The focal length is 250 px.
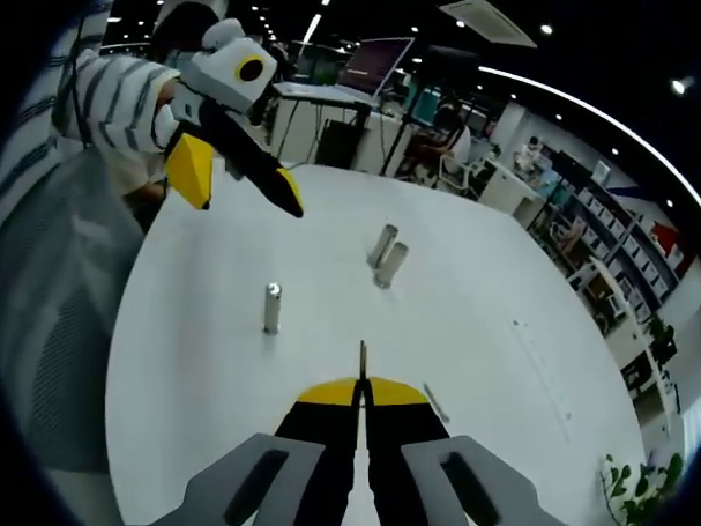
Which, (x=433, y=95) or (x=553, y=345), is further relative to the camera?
(x=433, y=95)

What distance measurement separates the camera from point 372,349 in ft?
0.827

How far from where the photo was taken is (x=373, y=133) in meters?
1.831

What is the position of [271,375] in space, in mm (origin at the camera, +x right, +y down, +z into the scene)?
(-72, 101, 198)

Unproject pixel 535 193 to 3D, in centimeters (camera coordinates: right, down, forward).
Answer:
(262.2, -102.3, 268.5)

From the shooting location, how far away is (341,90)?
27.17 inches

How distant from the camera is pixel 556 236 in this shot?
3021mm

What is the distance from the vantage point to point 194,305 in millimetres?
218

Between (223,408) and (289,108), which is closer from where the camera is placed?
(223,408)

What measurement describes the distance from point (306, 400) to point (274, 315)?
13.5 cm

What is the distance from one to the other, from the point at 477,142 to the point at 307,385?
2.827m

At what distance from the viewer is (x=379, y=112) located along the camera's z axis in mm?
1954

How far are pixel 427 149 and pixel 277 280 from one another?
219.3cm

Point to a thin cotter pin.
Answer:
(363, 358)

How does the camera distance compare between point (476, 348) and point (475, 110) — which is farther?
point (475, 110)

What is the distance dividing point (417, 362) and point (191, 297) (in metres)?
0.261

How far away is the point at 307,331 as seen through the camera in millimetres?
245

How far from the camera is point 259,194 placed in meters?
0.400
